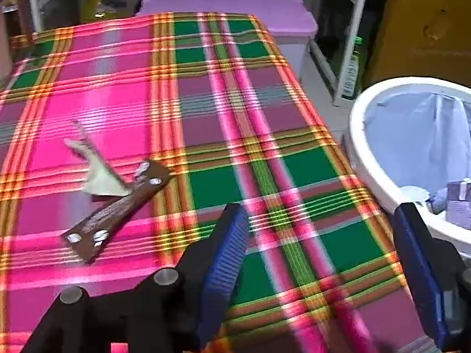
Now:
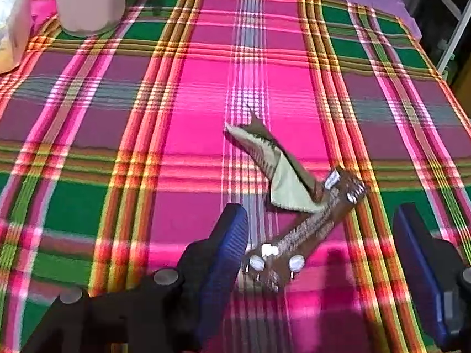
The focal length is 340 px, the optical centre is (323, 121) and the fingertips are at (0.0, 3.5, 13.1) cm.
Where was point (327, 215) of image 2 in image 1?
[131, 197]
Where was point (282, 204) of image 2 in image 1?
[95, 193]
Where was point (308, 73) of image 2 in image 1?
[146, 85]
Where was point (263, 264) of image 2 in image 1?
[79, 239]
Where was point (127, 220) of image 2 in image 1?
[3, 222]
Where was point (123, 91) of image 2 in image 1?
[7, 131]
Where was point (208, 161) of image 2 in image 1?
[55, 171]
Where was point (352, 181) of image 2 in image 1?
[159, 168]
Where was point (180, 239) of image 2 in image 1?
[35, 230]
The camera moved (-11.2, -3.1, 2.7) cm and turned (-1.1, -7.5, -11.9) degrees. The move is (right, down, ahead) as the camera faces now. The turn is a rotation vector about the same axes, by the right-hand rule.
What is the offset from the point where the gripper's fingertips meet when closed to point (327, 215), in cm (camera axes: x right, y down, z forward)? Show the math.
In image 1: (131, 197)
Lens distortion: too large to triangulate
Estimated depth: about 18.9 cm
Right of the camera = (x - centre x) * depth / focal length = (327 - 323) * 18.9 / 340 = 0.2 cm
Down from the camera = (y - centre y) * depth / focal length = (215 - 121) * 18.9 / 340 = 5.2 cm
Offset = (right, down, depth) - fingertips = (0.2, 5.2, 18.9) - (0.0, 3.5, 13.1) = (0.2, 1.7, 5.8) cm
Would the fingertips close on that exact spot? no
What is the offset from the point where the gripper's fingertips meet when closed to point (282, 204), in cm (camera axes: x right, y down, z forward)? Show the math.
In image 1: (95, 193)
Lens distortion: too large to triangulate
Estimated depth: about 18.1 cm
Right of the camera = (x - centre x) * depth / focal length = (282 - 323) * 18.1 / 340 = -2.2 cm
Down from the camera = (y - centre y) * depth / focal length = (204 - 121) * 18.1 / 340 = 4.4 cm
Offset = (right, down, depth) - fingertips = (-2.2, 4.4, 18.1) - (0.0, 3.5, 13.1) = (-2.2, 0.9, 5.0) cm
Would the fingertips close on that exact spot? no
